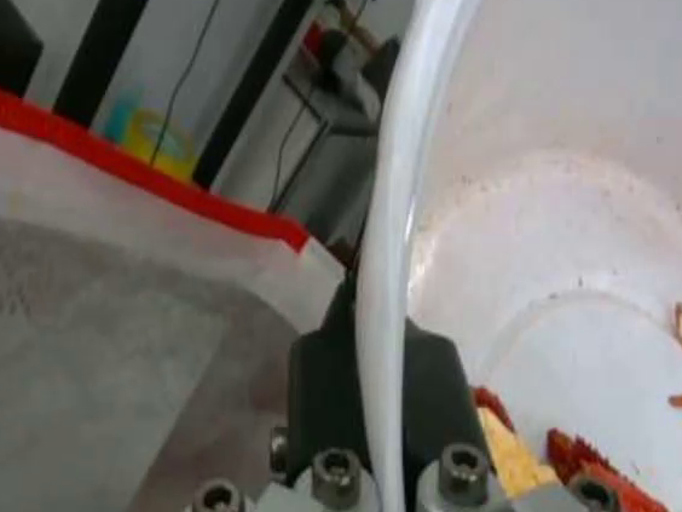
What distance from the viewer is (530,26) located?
16.9 cm

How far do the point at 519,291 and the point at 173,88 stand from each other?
1.048m

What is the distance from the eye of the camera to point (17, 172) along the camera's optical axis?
166 mm

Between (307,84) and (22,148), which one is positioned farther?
(307,84)

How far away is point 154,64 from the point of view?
3.430 ft

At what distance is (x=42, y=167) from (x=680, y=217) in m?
0.208

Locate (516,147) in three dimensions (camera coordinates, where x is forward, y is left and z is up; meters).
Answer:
(0.191, -0.055, 0.026)

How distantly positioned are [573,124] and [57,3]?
829 millimetres

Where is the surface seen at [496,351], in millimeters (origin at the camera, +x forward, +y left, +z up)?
(190, -49, -23)

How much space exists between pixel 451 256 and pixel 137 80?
95.8 centimetres

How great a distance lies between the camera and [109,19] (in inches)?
32.39

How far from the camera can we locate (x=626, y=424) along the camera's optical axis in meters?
0.193

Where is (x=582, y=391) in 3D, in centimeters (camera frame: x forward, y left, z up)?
(19.2, -7.8, -3.3)

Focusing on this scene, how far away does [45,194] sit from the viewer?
0.572ft

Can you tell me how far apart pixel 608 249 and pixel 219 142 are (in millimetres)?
1231

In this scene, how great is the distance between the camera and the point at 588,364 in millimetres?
194

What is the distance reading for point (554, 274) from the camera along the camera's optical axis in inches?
7.75

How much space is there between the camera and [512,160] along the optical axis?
0.635 ft

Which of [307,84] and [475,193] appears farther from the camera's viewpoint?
[307,84]

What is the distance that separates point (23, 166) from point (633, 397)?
19.8 cm
